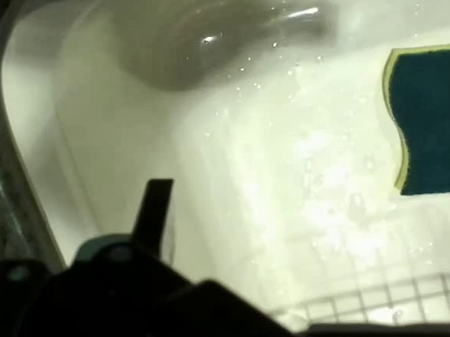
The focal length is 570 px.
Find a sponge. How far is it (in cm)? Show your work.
Position in the image: (444, 122)
Edge pixels: (434, 47), (447, 192)
Apparent size = sqrt((447 - 434)**2 + (192 - 47)**2) = 146 px
Physical size ~ 12.1 cm
Depth = focal length * physical size / apparent size = 570 * 12.1 / 146 = 47.2 cm
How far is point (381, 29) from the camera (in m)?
0.427
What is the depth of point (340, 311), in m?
0.508
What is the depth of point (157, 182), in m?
0.150
